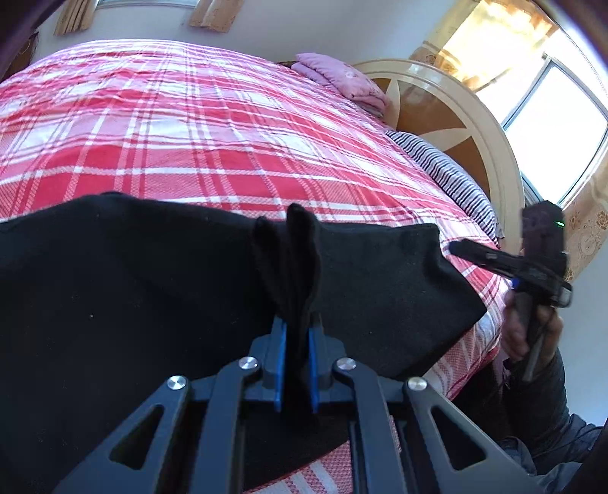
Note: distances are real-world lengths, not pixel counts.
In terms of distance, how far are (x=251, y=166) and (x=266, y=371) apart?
0.19 metres

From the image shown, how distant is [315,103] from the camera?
557 millimetres

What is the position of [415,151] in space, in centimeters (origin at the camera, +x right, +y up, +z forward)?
(46.4, 42.2, 75.4)

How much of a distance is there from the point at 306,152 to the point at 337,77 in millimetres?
1037

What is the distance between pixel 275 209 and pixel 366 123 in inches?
29.40

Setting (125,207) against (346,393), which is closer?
(346,393)

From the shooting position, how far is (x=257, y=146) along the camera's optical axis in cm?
23.4

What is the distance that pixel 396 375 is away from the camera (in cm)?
14.1

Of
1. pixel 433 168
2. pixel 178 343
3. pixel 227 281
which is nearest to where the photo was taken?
pixel 178 343

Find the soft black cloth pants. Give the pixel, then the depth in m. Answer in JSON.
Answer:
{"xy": [133, 288], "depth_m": 0.087}

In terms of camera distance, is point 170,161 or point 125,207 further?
point 170,161

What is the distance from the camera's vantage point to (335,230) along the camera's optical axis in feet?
0.57

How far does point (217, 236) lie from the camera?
0.383 feet

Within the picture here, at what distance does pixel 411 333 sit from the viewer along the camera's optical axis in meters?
0.16

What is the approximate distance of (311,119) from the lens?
404 millimetres

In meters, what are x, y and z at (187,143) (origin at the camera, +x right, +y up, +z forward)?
(-0.104, 0.110, 0.184)

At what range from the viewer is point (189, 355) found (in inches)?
3.55

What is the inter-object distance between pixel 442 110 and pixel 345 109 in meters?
0.66
